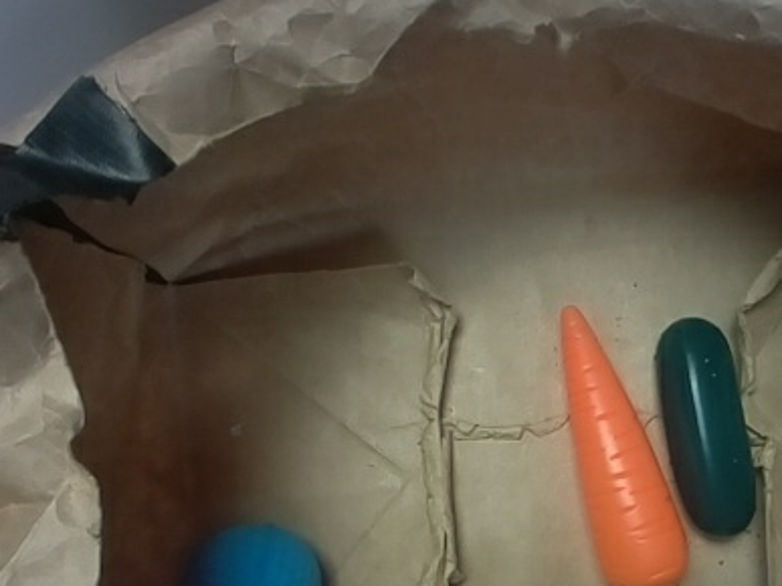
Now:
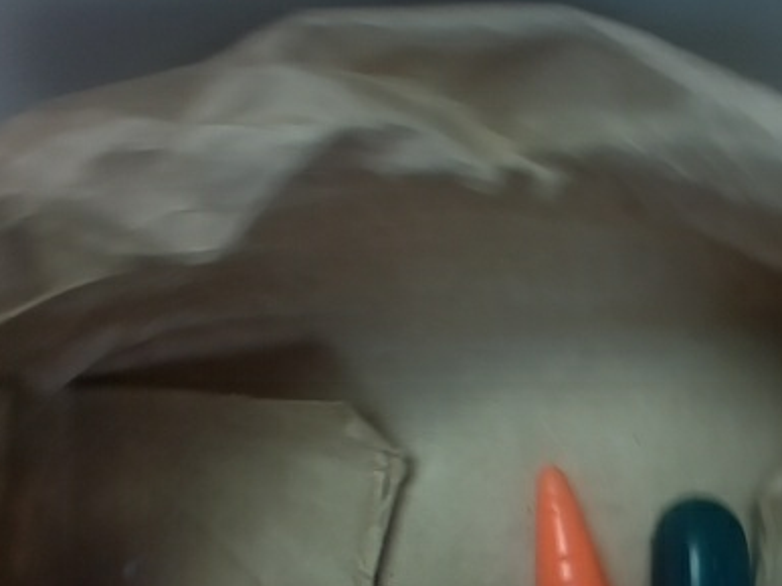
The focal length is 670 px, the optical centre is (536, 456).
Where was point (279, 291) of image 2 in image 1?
[346, 186]
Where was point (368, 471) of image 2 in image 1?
[426, 325]
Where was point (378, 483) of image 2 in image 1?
[436, 332]
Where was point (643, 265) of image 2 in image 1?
[628, 140]
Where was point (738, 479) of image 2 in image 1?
[719, 305]
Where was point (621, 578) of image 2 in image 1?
[635, 392]
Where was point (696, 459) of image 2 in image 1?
[684, 294]
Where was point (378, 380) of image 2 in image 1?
[427, 257]
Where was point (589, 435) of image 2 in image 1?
[598, 283]
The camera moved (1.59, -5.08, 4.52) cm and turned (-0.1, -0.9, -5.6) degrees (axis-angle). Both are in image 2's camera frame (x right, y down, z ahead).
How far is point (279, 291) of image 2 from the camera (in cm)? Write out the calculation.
Match in image 1: (346, 186)
Lens distortion: small
Corrected for the turn = (346, 186) rotated by (0.1, 0.9, 5.6) degrees = (384, 169)
Disparity in y = 169 - 291 = -122 px
Pixels from centre = 169 - 456 = -287 px
Depth = (focal length * move down - pixels from centre * move ahead) / disparity = (670 * (-5.08) - (-287) * 4.52) / (-122) = (-3403.6 - (-1297.24)) / (-122) = -2106.36 / (-122) = 17.3 cm
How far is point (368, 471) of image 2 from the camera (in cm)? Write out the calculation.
Match in image 1: (426, 325)
Lens distortion: small
Corrected for the turn = (426, 325) rotated by (0.1, 0.9, 5.6) degrees = (450, 315)
Disparity in y = 315 - 471 = -156 px
Pixels from centre = 315 - 456 = -141 px
Depth = (focal length * move down - pixels from centre * move ahead) / disparity = (670 * (-5.08) - (-141) * 4.52) / (-156) = (-3403.6 - (-637.32)) / (-156) = -2766.28 / (-156) = 17.7 cm
